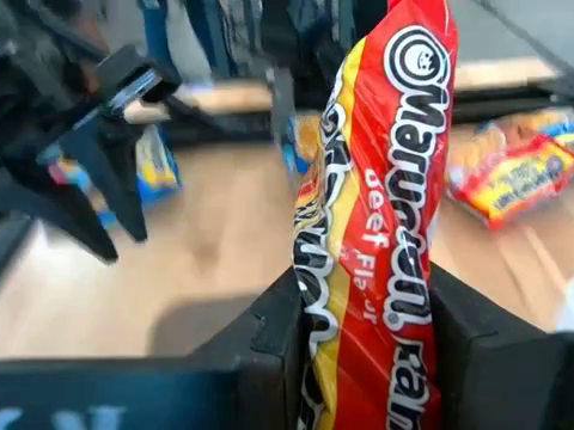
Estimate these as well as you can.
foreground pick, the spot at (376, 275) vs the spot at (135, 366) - The spot at (135, 366).
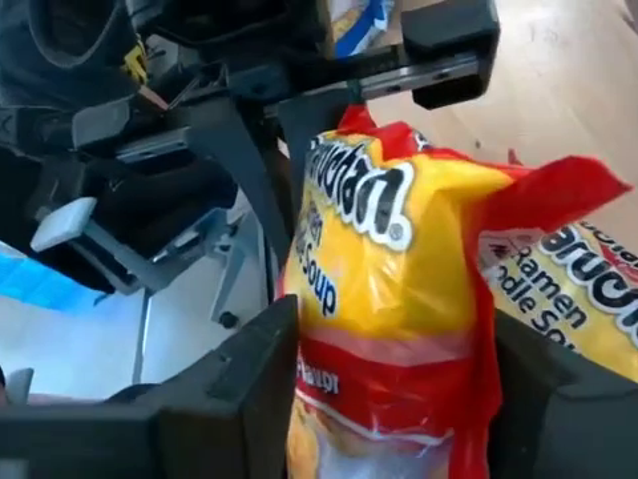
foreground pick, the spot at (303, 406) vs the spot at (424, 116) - The spot at (303, 406).
